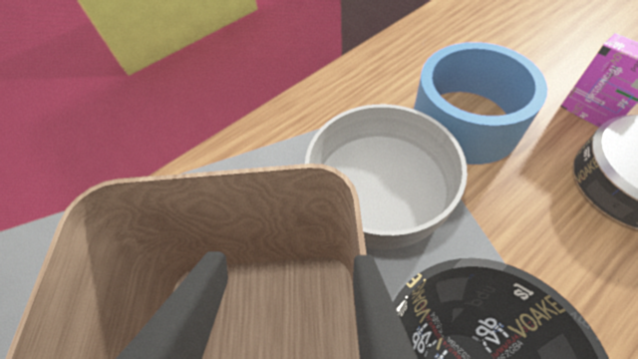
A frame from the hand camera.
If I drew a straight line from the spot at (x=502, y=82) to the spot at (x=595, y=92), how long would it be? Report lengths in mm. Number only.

69

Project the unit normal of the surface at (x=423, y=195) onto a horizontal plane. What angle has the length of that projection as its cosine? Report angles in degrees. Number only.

90

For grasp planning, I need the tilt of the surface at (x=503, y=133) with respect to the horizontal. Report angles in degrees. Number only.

90

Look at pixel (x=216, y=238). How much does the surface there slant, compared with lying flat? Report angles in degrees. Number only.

90

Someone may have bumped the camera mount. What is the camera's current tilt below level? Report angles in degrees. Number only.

57

